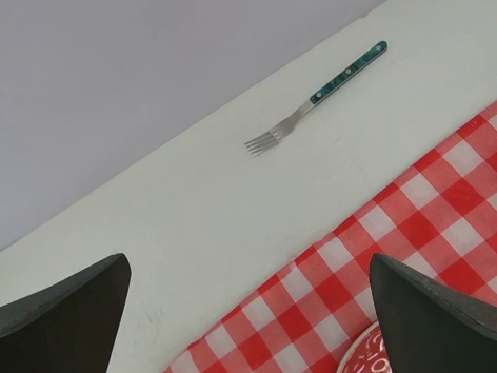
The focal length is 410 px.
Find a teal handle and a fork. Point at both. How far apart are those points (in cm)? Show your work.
Teal handle: at (377, 51), depth ≈ 51.3 cm
Fork: at (257, 145), depth ≈ 54.9 cm
Offset across the image ≈ 18.7 cm
Depth offset = 54.9 - 51.3 = 3.6 cm
Total distance = sqrt(offset across the image^2 + depth offset^2) = sqrt(18.7^2 + 3.6^2) = 19.0 cm
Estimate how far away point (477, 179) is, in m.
0.436
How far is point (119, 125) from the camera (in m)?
0.543
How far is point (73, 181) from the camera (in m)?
0.607
